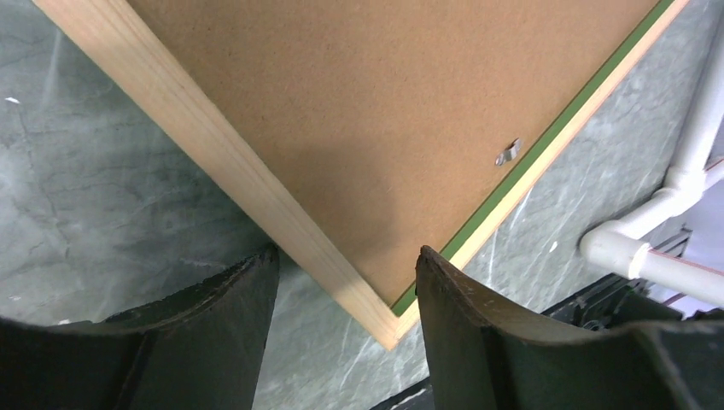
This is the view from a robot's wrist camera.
The axial distance from the jaws to the board seen at <345, 107> is 0.035 meters.
